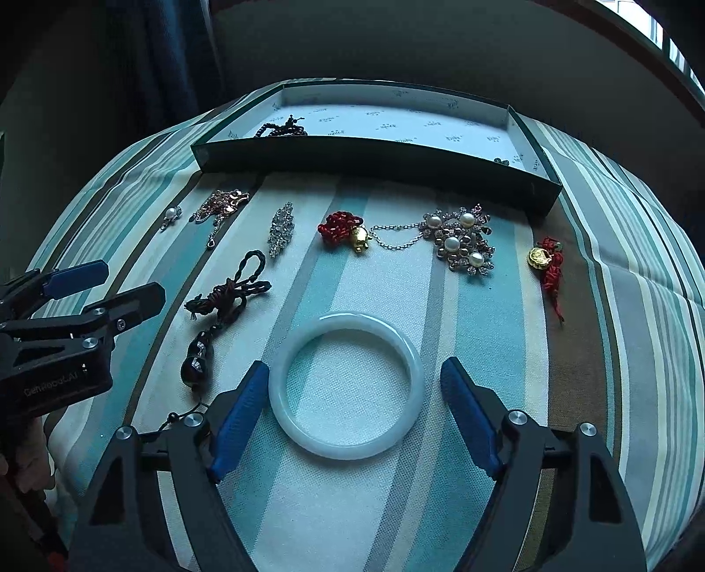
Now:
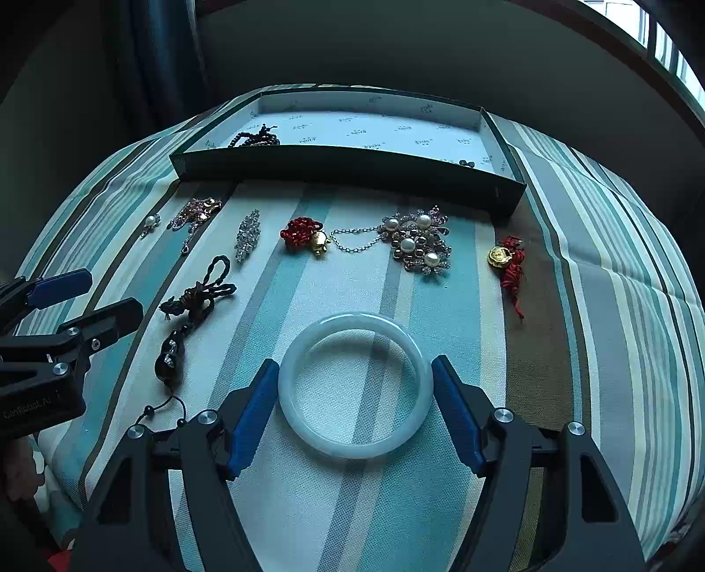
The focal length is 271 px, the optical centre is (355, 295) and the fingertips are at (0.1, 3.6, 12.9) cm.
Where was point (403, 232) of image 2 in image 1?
[446, 230]
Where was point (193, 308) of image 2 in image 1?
[224, 306]
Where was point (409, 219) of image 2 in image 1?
[452, 217]
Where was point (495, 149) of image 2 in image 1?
[525, 148]
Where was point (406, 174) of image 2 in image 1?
[443, 170]
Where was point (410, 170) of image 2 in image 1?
[446, 165]
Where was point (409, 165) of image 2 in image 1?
[445, 160]
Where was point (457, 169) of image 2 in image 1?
[493, 167]
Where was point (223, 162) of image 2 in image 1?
[249, 153]
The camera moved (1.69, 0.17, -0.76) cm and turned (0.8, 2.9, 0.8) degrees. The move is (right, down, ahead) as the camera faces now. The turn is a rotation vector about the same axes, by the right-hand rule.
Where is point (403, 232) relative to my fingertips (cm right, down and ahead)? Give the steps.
Match in image 1: (446, 230)
Lens distortion: too large to triangulate
Depth: about 16.8 cm
Right of the camera: about 3.1 cm
Down from the camera: about -4.1 cm
Offset = (right, down, depth) - fingertips = (3.1, -4.1, 16.8) - (0.1, 3.6, 12.9) = (3.0, -7.7, 3.9) cm
Between the fingers? no
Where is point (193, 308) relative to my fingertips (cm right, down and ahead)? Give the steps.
Match in image 1: (224, 306)
Lens distortion: too large to triangulate
Depth: about 13.7 cm
Right of the camera: about -9.4 cm
Down from the camera: about 0.7 cm
Offset = (right, down, depth) - fingertips = (-9.4, 0.7, 13.7) - (0.1, 3.6, 12.9) = (-9.5, -2.9, 0.8) cm
Between the fingers? no
